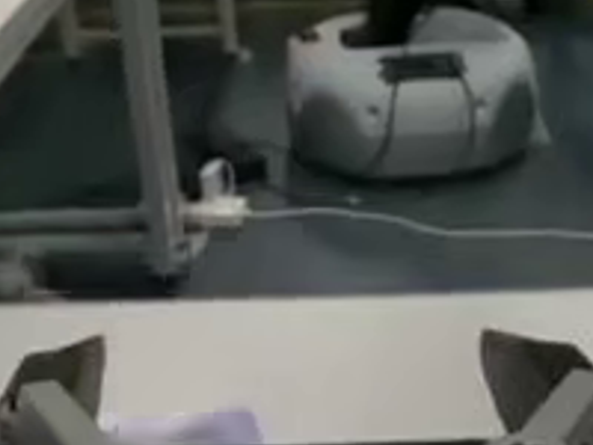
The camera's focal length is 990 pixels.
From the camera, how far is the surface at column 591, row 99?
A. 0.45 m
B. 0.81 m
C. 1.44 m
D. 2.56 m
D
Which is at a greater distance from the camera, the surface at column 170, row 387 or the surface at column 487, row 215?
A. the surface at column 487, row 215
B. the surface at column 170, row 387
A
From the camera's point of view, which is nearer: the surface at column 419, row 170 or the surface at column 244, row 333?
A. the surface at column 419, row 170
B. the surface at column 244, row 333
B
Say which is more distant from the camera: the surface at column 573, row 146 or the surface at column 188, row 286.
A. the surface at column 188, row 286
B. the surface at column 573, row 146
B
